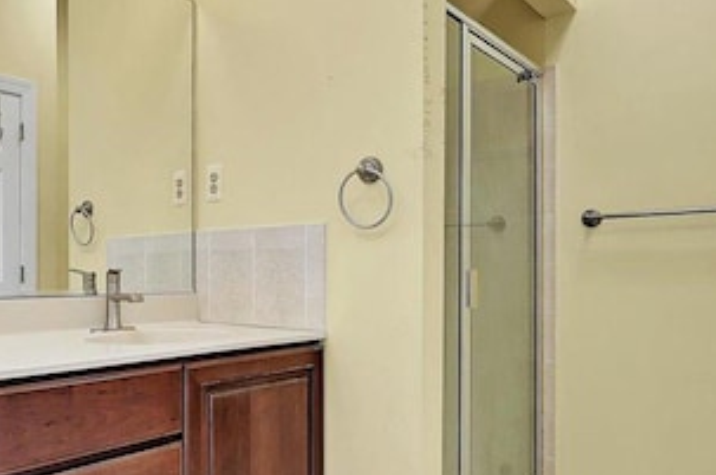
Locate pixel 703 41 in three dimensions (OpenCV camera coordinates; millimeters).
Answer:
(1128, -659, 2510)

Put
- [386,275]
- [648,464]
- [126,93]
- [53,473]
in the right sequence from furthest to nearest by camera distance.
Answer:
[648,464], [126,93], [386,275], [53,473]

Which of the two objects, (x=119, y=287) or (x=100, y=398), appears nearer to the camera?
(x=100, y=398)

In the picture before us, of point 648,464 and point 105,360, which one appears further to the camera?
point 648,464

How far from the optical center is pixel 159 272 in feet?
6.50

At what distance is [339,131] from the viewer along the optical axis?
176 centimetres

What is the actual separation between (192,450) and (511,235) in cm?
162

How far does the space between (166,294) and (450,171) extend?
0.96m

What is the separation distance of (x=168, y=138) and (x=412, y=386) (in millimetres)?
1139

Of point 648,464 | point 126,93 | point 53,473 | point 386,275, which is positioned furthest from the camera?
point 648,464

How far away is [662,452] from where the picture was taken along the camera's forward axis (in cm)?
252

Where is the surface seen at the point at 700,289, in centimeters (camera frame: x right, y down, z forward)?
(113, 19, 248)

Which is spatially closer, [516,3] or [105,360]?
[105,360]

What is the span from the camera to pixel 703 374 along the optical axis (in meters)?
2.47

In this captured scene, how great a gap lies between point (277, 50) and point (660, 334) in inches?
67.5

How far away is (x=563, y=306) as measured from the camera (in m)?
2.73

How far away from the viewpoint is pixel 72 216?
1747 millimetres

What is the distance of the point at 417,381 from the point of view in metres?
1.59

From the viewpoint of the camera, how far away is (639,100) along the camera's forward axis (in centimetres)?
261

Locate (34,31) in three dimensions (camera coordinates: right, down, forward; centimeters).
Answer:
(-93, -59, 168)

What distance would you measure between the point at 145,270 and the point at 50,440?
3.19 feet

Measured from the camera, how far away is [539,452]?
2.72 m

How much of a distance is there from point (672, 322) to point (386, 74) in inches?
59.3
